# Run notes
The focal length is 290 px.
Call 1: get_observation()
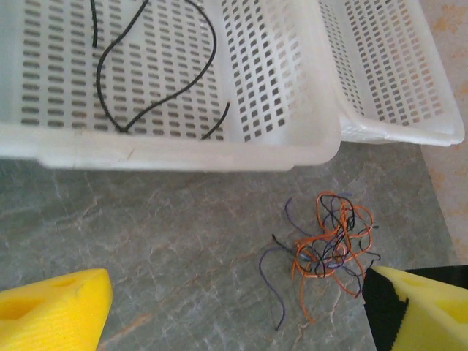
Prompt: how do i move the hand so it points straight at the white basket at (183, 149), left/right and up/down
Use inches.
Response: 1.0 inches to the left, then 0.7 inches up

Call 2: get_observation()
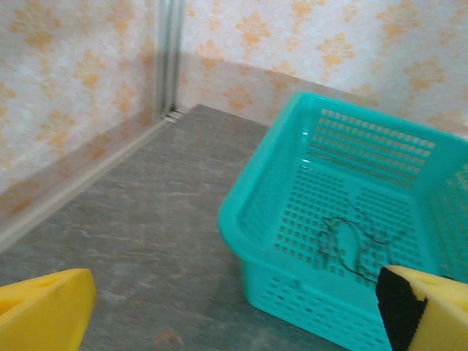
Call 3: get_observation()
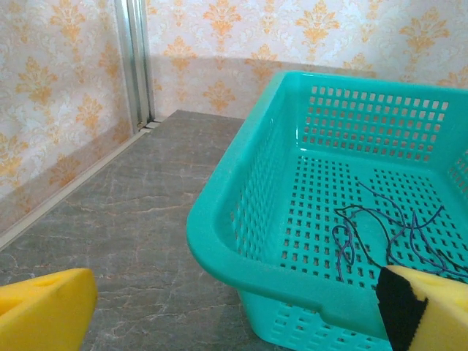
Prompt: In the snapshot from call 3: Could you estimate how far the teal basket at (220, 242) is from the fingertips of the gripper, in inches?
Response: 1.0 inches

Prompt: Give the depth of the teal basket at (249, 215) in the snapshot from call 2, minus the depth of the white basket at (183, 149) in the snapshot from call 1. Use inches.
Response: 3.3 inches

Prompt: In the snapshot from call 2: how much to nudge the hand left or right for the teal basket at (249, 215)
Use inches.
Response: 0.5 inches to the right

